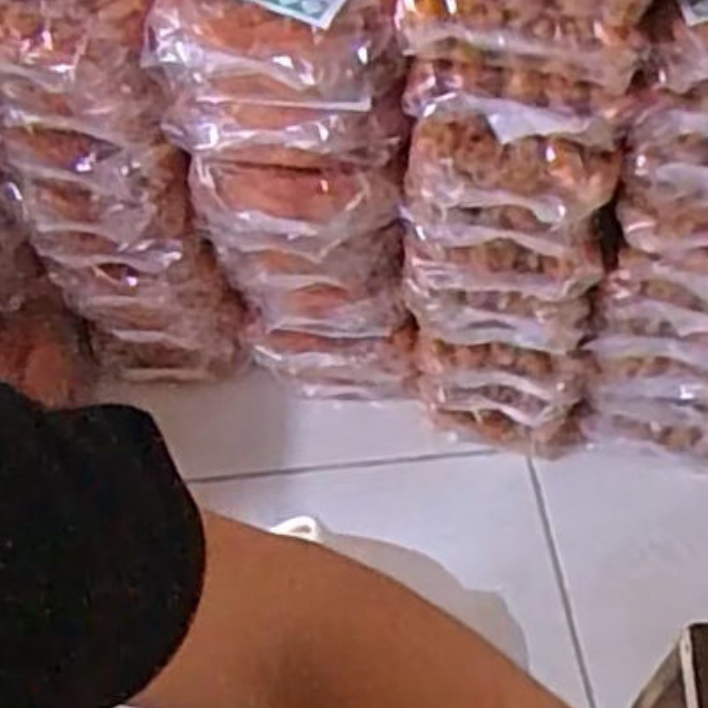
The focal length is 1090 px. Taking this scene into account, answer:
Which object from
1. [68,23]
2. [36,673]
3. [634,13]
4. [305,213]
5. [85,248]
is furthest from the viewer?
[85,248]

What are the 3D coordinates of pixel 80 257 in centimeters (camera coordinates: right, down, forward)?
(-19.3, -6.8, 75.4)

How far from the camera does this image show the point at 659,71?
54.0 cm

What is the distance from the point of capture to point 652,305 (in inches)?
27.76

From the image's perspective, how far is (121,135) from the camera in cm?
64.4

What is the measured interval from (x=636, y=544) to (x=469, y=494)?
12.8 centimetres

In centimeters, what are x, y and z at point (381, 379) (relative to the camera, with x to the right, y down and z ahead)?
(2.0, 2.0, 84.8)

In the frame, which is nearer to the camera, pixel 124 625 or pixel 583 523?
pixel 124 625

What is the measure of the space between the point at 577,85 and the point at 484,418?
33.7cm

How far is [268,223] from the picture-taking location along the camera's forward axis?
668 millimetres

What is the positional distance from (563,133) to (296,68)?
14.2 cm

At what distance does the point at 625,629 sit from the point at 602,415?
0.519 feet

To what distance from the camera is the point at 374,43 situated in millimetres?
565

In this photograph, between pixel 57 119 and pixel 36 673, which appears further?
pixel 57 119

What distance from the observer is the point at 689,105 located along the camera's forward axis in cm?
55.8

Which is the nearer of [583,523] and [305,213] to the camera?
[305,213]

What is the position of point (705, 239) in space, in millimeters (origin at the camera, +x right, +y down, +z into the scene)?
(198, -65, 639)

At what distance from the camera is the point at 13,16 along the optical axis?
0.578 metres

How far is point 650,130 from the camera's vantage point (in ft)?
1.883

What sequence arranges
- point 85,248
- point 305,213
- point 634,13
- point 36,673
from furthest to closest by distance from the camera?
point 85,248, point 305,213, point 634,13, point 36,673

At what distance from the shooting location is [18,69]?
58.9 centimetres

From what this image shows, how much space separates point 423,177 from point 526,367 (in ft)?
0.717

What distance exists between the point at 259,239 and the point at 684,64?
27.6 cm
